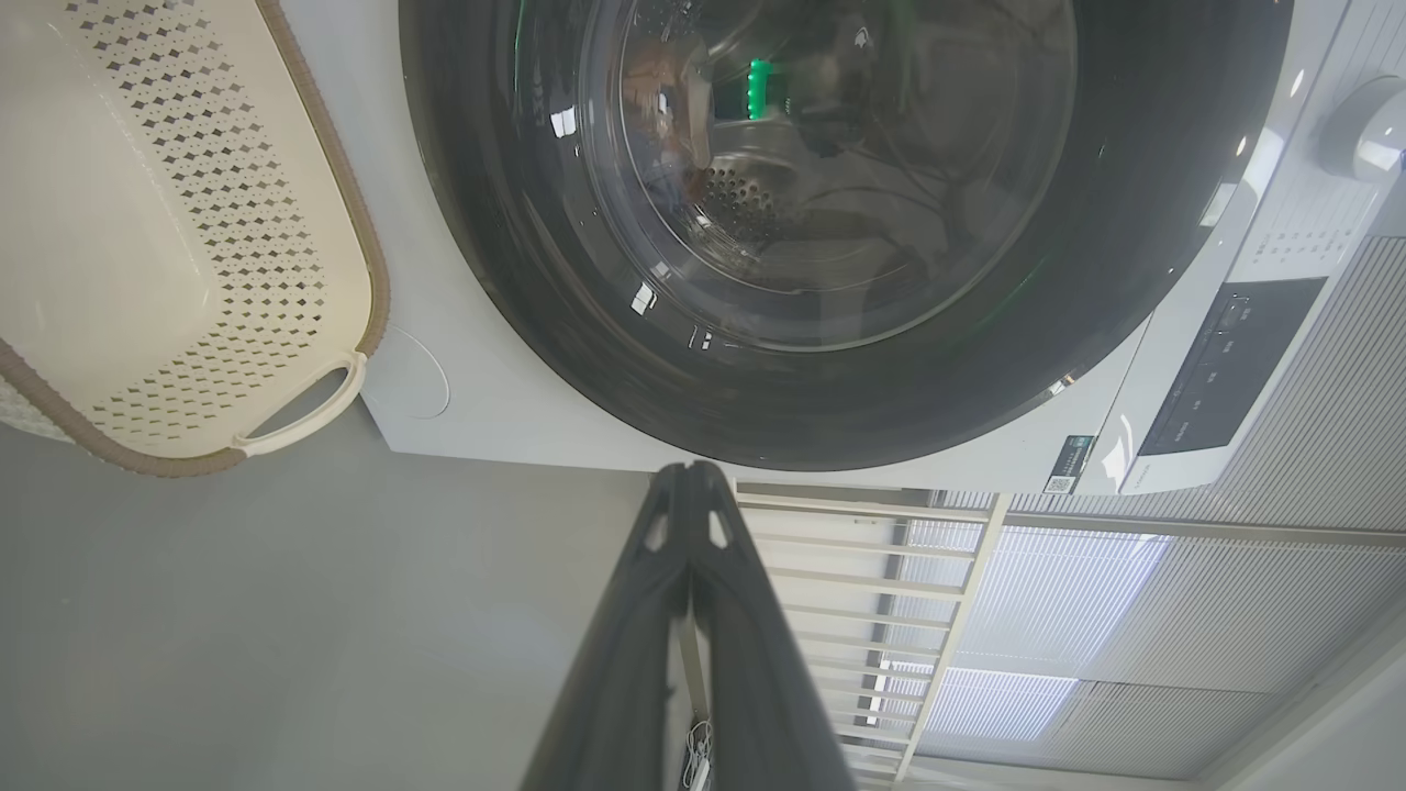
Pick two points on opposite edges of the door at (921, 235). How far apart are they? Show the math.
Actual size: about 44.6 cm
Edge pixels: (453, 235), (1206, 235)
Size in the image = 1206 - 453 = 753 px
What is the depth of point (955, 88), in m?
0.316
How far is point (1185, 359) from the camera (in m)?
0.361
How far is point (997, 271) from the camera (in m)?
0.341
